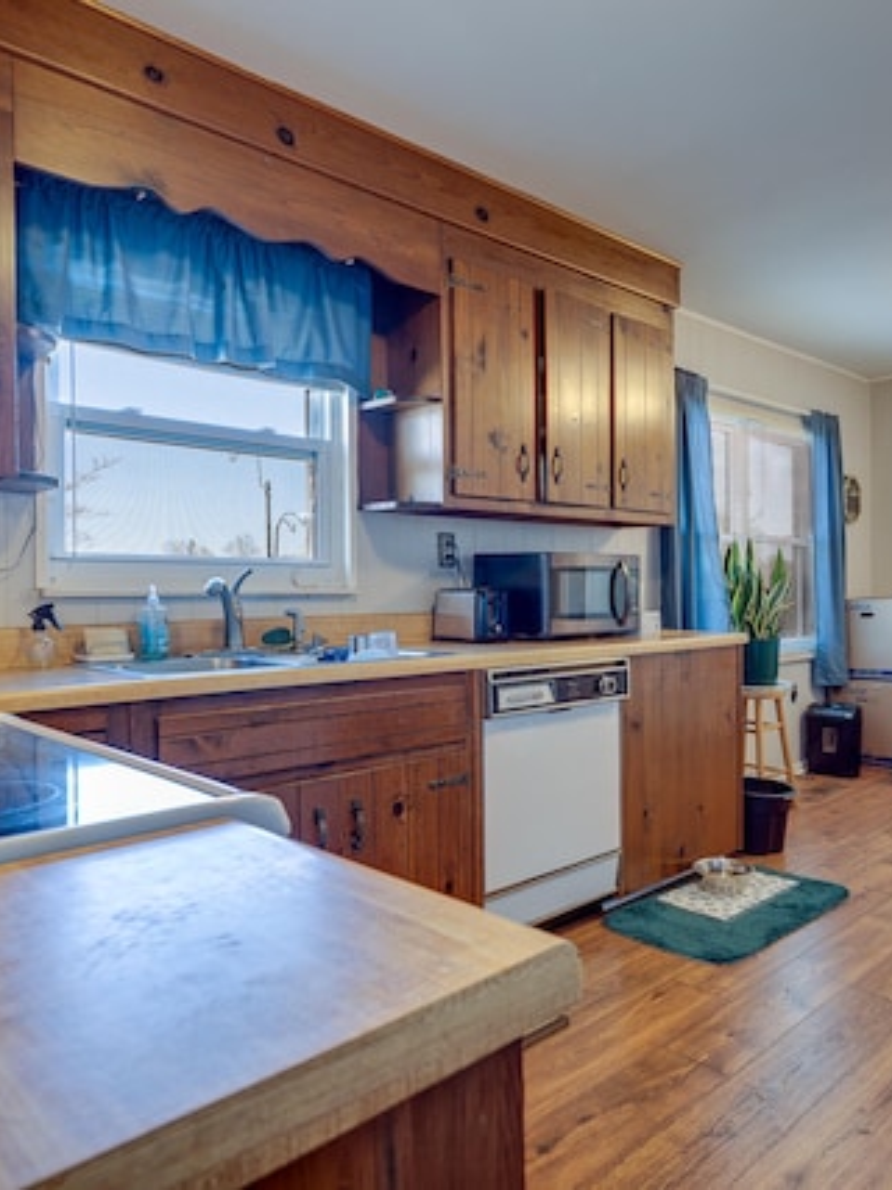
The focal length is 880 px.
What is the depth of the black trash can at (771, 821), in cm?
366.6
